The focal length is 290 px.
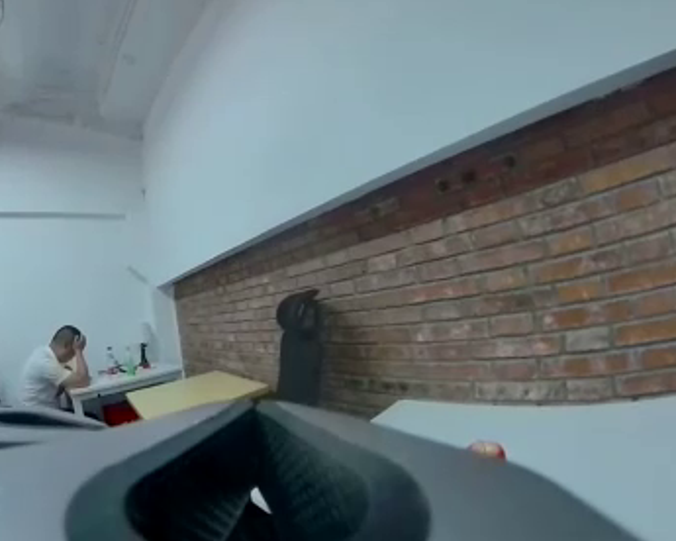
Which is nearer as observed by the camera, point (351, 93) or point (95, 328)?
point (351, 93)

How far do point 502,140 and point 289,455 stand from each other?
2.884 feet

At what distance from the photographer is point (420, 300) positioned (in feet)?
3.001

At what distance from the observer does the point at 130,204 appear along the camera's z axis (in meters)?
2.145

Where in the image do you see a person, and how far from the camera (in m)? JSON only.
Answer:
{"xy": [63, 367], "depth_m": 1.288}

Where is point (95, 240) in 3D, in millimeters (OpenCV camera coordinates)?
(-1926, -238, 1864)

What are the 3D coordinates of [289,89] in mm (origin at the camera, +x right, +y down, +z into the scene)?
(-162, -688, 1004)

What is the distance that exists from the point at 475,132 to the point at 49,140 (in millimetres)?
2959

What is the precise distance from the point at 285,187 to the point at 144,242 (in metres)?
1.859

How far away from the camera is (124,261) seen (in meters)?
2.034

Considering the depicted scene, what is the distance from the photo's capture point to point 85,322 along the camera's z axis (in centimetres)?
170.4

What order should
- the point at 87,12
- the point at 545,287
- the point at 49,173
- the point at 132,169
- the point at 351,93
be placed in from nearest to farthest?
the point at 545,287 < the point at 351,93 < the point at 87,12 < the point at 49,173 < the point at 132,169

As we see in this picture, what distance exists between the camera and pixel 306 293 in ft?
3.437

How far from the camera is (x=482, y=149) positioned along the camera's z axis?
76.2cm

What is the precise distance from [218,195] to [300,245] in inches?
21.16

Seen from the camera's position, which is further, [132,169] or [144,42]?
[132,169]

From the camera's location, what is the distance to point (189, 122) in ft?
5.149

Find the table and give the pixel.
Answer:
(590,447)

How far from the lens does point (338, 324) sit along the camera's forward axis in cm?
112.5

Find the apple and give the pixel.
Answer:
(488, 451)
